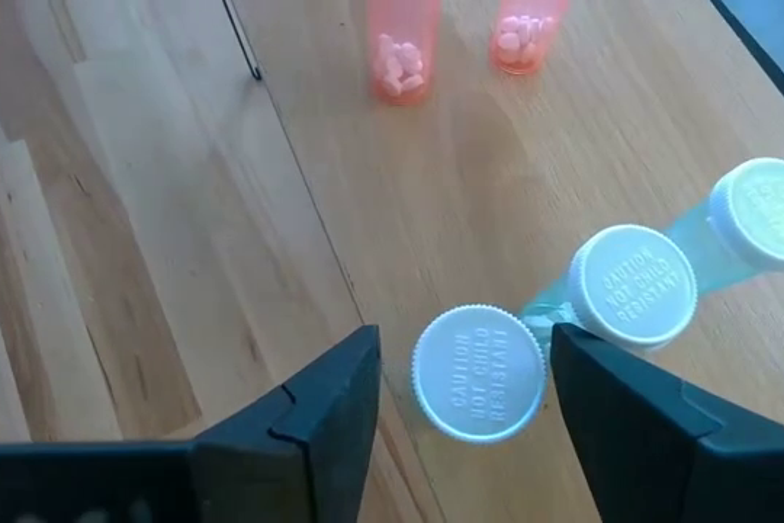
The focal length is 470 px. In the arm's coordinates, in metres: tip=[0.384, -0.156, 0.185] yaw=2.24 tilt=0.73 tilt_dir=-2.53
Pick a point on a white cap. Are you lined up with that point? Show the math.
White cap: at (479, 362)
Where the gripper would land if lowered vertically: (474, 342)
Gap right in the picture ≈ -0.001 m
Gap up in the picture ≈ -0.007 m
Picture right, in the arm's axes = (cos(yaw), sin(yaw)) = (cos(2.24), sin(2.24)) = (-0.620, 0.784)
Picture up, in the arm's axes = (-sin(yaw), cos(yaw)) = (-0.784, -0.620)
Move = gap right × picture right + gap up × picture up = -0.001 × (-0.620, 0.784) + (-0.007) × (-0.784, -0.620) = (0.006, 0.004) m
Goal = tip + move = (0.384, -0.156) + (0.006, 0.004) = (0.390, -0.152) m
Distance to move = √(0.006² + 0.004²) = 0.007 m
Lined up (within 0.02 m)? 0.007 < 0.02, so yes
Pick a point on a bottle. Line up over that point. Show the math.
Bottle: at (408, 66)
Where the gripper would land if lowered vertically: (474, 342)
Gap right in the picture ≈ -0.017 m
Gap up in the picture ≈ 0.104 m
Picture right, in the arm's axes = (cos(yaw), sin(yaw)) = (cos(2.24), sin(2.24)) = (-0.620, 0.784)
Picture up, in the arm's axes = (-sin(yaw), cos(yaw)) = (-0.784, -0.620)
Move = gap right × picture right + gap up × picture up = -0.017 × (-0.620, 0.784) + 0.104 × (-0.784, -0.620) = (-0.071, -0.078) m
Goal = tip + move = (0.384, -0.156) + (-0.071, -0.078) = (0.313, -0.234) m
Distance to move = √((-0.071)² + (-0.078)²) = 0.105 m
Lined up before the move (within 0.02 m)? 0.105 ≥ 0.02, so no
